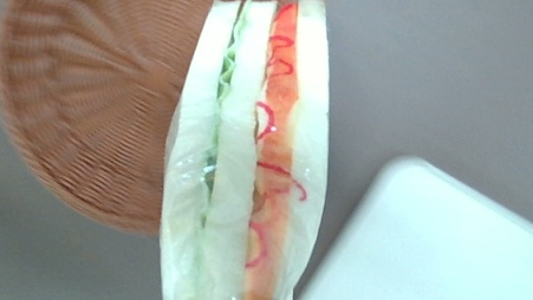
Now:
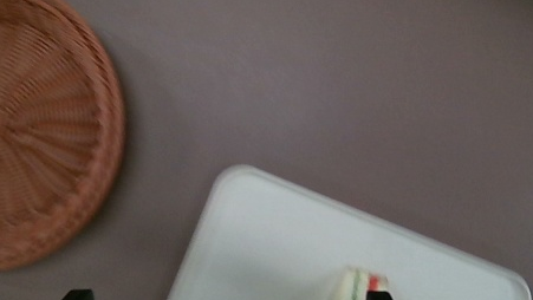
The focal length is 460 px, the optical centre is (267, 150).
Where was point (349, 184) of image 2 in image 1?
[522, 196]
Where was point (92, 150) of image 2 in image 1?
hidden
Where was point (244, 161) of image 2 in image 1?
[417, 151]
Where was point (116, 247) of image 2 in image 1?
hidden
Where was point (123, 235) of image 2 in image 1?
hidden
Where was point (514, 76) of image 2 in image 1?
out of view
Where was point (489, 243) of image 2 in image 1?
out of view
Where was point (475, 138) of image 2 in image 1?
out of view
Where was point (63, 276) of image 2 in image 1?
hidden
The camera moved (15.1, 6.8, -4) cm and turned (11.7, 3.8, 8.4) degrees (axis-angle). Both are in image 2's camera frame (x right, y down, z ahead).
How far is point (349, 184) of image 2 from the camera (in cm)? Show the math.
Same point in image 1: (522, 196)
Lens distortion: small
Corrected for the turn = (522, 196) rotated by (-11.7, -3.8, -8.4) degrees = (502, 254)
Parallax in x = 502 − 349 = 153 px
Pixels from centre = 502 − 267 = 235 px
Depth = (focal length × move right − pixels from centre × move ahead) ÷ parallax = (460 × 15.1 − 235 × (-4)) ÷ 153 = (6946 − (-940)) ÷ 153 = 7886 ÷ 153 = 51.5 cm
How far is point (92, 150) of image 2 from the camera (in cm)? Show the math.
Same point in image 1: hidden, so can't triangulate
Estimated depth ≈ 48.1 cm
